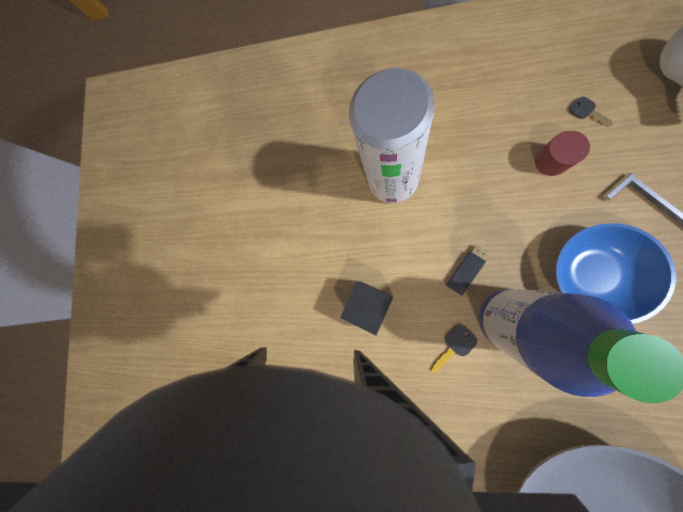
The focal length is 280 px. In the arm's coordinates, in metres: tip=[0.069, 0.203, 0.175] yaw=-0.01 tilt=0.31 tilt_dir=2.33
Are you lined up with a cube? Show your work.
Cube: pixel (366, 307)
Where the gripper would land: (355, 315)
Offset right in the image ≈ 0.010 m
Offset up in the image ≈ 0.007 m
Image right, in the arm's axes = (cos(yaw), sin(yaw)) = (cos(-0.01), sin(-0.01)) = (1.000, -0.010)
Image up, in the arm's axes = (-sin(yaw), cos(yaw)) = (0.010, 1.000)
Move = offset right × image right + offset up × image up = 0.010 × (1.000, -0.010) + 0.007 × (0.010, 1.000) = (0.010, 0.007) m
Goal = tip + move = (0.069, 0.203) + (0.010, 0.007) = (0.079, 0.210) m
Length of the move = √(0.010² + 0.007²) = 0.012 m
Lined up (within 0.02 m)? 0.012 < 0.02, so yes
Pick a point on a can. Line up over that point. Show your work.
Can: pixel (392, 130)
Where the gripper would land: (355, 315)
Offset right in the image ≈ 0.034 m
Offset up in the image ≈ 0.125 m
Image right, in the arm's axes = (cos(yaw), sin(yaw)) = (cos(-0.01), sin(-0.01)) = (1.000, -0.010)
Image up, in the arm's axes = (-sin(yaw), cos(yaw)) = (0.010, 1.000)
Move = offset right × image right + offset up × image up = 0.034 × (1.000, -0.010) + 0.125 × (0.010, 1.000) = (0.035, 0.125) m
Goal = tip + move = (0.069, 0.203) + (0.035, 0.125) = (0.104, 0.328) m
Length of the move = √(0.035² + 0.125²) = 0.130 m
Already lined up (within 0.02 m)? 0.130 ≥ 0.02, so no
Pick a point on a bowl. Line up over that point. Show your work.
Bowl: pixel (618, 269)
Where the gripper would land: (355, 315)
Offset right in the image ≈ 0.234 m
Offset up in the image ≈ 0.050 m
Image right, in the arm's axes = (cos(yaw), sin(yaw)) = (cos(-0.01), sin(-0.01)) = (1.000, -0.010)
Image up, in the arm's axes = (-sin(yaw), cos(yaw)) = (0.010, 1.000)
Move = offset right × image right + offset up × image up = 0.234 × (1.000, -0.010) + 0.050 × (0.010, 1.000) = (0.235, 0.048) m
Goal = tip + move = (0.069, 0.203) + (0.235, 0.048) = (0.304, 0.251) m
Length of the move = √(0.235² + 0.048²) = 0.240 m
Already lined up (within 0.02 m)? 0.240 ≥ 0.02, so no
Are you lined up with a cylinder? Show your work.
Cylinder: pixel (562, 153)
Where the gripper would land: (355, 315)
Offset right in the image ≈ 0.180 m
Offset up in the image ≈ 0.151 m
Image right, in the arm's axes = (cos(yaw), sin(yaw)) = (cos(-0.01), sin(-0.01)) = (1.000, -0.010)
Image up, in the arm's axes = (-sin(yaw), cos(yaw)) = (0.010, 1.000)
Move = offset right × image right + offset up × image up = 0.180 × (1.000, -0.010) + 0.151 × (0.010, 1.000) = (0.182, 0.149) m
Goal = tip + move = (0.069, 0.203) + (0.182, 0.149) = (0.251, 0.352) m
Length of the move = √(0.182² + 0.149²) = 0.235 m
Lined up (within 0.02 m)? 0.235 ≥ 0.02, so no
